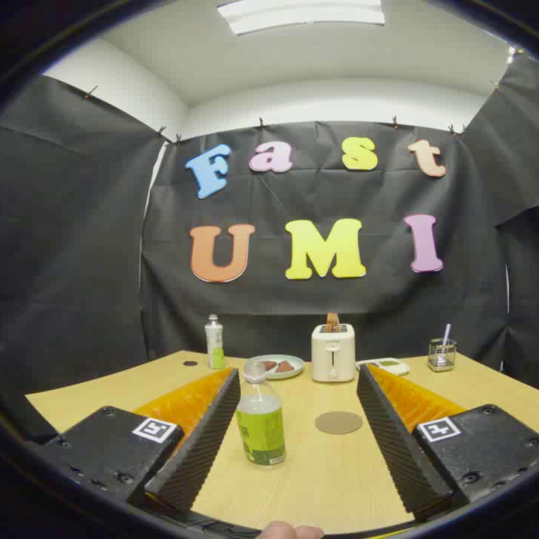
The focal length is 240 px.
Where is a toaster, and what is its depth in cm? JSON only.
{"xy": [333, 352], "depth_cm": 62.3}
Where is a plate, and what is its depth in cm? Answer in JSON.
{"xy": [296, 370], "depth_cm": 67.5}
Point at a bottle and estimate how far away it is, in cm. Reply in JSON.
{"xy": [260, 415], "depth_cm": 23.6}
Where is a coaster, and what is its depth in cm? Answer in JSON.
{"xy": [338, 422], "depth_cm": 38.3}
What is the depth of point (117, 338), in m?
0.752
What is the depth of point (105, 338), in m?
0.690
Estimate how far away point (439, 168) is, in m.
0.958
